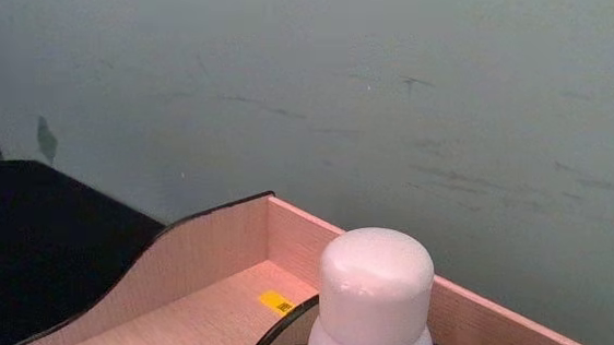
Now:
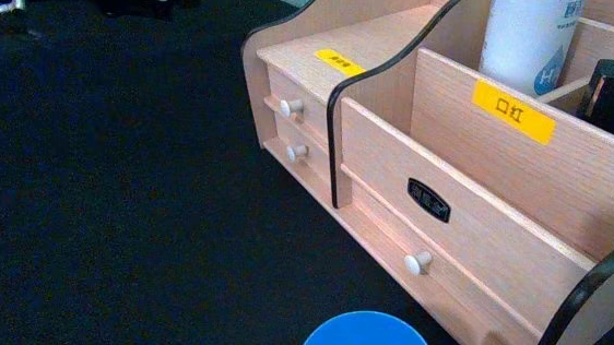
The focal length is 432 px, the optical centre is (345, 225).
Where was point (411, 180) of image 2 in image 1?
out of view
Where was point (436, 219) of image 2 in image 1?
out of view
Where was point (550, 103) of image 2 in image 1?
out of view
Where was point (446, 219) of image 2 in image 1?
out of view
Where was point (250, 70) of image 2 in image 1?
out of view
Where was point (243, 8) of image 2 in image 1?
[71, 214]
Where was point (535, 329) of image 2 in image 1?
out of view
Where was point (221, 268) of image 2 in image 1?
out of view
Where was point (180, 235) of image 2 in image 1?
out of view
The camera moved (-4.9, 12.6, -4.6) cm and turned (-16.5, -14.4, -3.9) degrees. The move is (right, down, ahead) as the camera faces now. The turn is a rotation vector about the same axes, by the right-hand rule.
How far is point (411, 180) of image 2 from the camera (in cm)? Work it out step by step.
Match in image 1: out of view, so can't triangulate
Depth ≈ 21.8 cm
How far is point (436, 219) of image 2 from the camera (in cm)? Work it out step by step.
Match in image 1: out of view, so can't triangulate
Depth ≈ 21.5 cm
